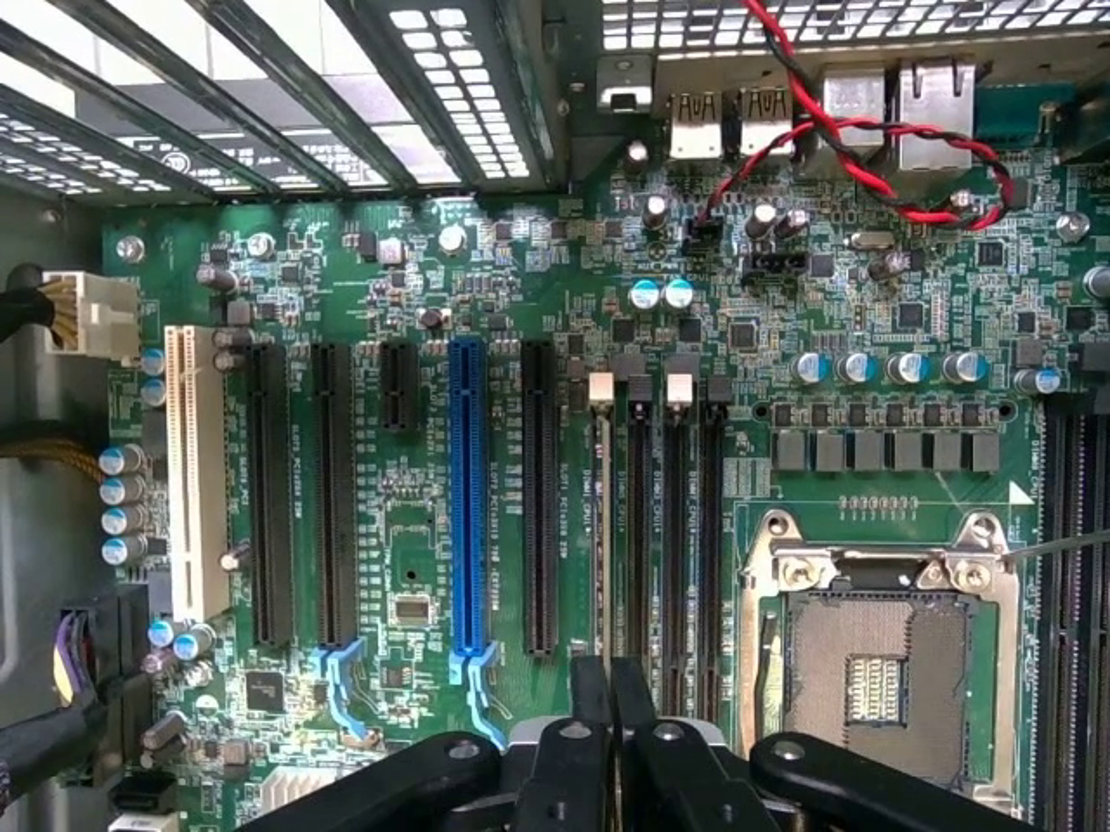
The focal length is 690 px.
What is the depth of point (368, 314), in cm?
20.1
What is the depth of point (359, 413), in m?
0.20
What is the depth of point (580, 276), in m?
0.20
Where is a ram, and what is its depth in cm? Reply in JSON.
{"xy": [599, 519], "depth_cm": 19.7}
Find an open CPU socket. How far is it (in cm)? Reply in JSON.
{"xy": [876, 668], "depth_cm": 19.2}
